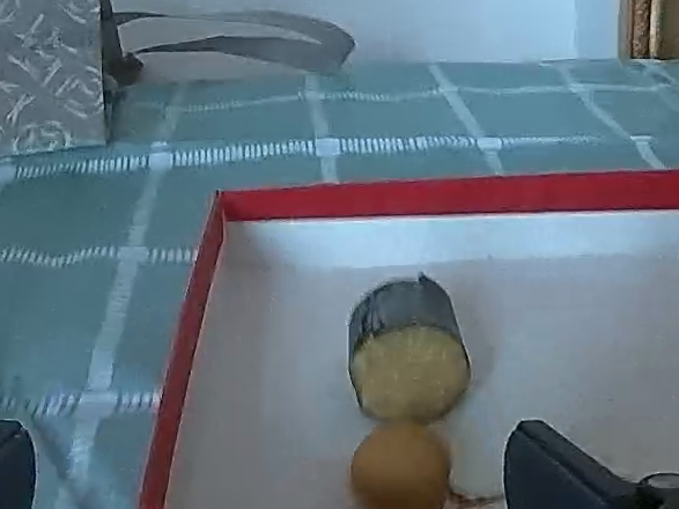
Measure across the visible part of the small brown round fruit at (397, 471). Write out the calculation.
Physical span ≈ 2.5 cm
Endpoints: (351, 471), (448, 471)
Span in the image = 448 - 351 = 97 px
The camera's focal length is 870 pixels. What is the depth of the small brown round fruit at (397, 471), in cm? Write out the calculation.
Distance from the camera = focal length * physical span / span in the image = 870 * 2.5 / 97 = 22.4 cm
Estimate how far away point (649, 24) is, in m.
0.685
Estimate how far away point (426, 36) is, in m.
0.786
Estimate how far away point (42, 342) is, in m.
0.314
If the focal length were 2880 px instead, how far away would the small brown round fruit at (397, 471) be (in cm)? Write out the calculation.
Distance from the camera = focal length * physical span / span in the image = 2880 * 2.5 / 97 = 74.2 cm
